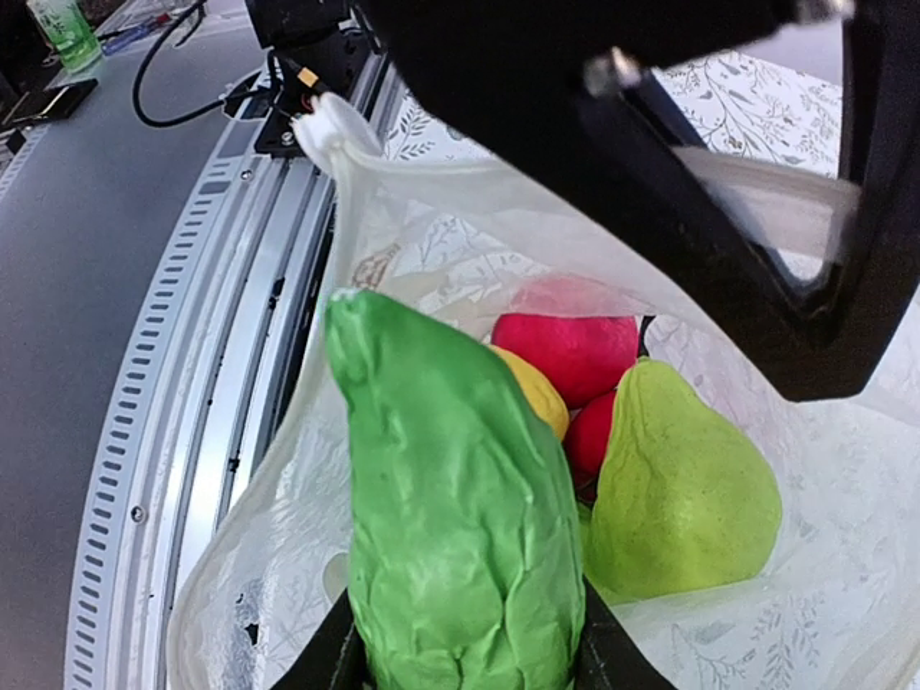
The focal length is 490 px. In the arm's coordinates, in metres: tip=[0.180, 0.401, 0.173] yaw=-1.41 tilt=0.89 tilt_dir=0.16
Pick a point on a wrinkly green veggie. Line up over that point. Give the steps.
Wrinkly green veggie: pixel (467, 590)
Going straight down, the gripper lands at: (468, 592)
Gap right in the picture: about 0.000 m
Gap up in the picture: about 0.002 m
Picture right, in the arm's axes = (cos(yaw), sin(yaw)) = (cos(-1.41), sin(-1.41)) = (0.160, -0.987)
Picture up, in the arm's axes = (-sin(yaw), cos(yaw)) = (0.987, 0.160)
Move = gap right * picture right + gap up * picture up = 0.000 * (0.160, -0.987) + 0.002 * (0.987, 0.160) = (0.002, 0.000) m
New position = tip + move = (0.180, 0.401) + (0.002, 0.000) = (0.182, 0.401) m
Length of the move = sqrt(0.002^2 + 0.000^2) = 0.002 m
Already lined up (within 0.02 m)? 0.002 < 0.02, so yes
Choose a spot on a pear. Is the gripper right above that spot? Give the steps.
Pear: pixel (687, 509)
Going straight down, the gripper lands at: (468, 592)
Gap right in the picture: about 0.071 m
Gap up in the picture: about 0.017 m
Picture right, in the arm's axes = (cos(yaw), sin(yaw)) = (cos(-1.41), sin(-1.41)) = (0.160, -0.987)
Picture up, in the arm's axes = (-sin(yaw), cos(yaw)) = (0.987, 0.160)
Move = gap right * picture right + gap up * picture up = 0.071 * (0.160, -0.987) + 0.017 * (0.987, 0.160) = (0.028, -0.067) m
New position = tip + move = (0.180, 0.401) + (0.028, -0.067) = (0.208, 0.334) m
Length of the move = sqrt(0.028^2 + (-0.067)^2) = 0.073 m
Lined up (within 0.02 m)? 0.073 >= 0.02, so no
